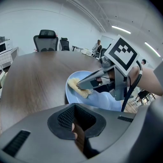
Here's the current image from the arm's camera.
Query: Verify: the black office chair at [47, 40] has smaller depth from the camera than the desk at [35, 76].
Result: nope
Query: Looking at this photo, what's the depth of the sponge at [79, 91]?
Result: 16.3 cm
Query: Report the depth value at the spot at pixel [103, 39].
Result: 379.8 cm
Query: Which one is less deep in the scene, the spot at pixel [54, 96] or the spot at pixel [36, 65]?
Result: the spot at pixel [54, 96]
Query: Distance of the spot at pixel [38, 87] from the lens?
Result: 13.5 cm
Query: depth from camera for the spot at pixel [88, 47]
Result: 377.1 cm
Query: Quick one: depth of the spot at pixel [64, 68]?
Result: 27.9 cm
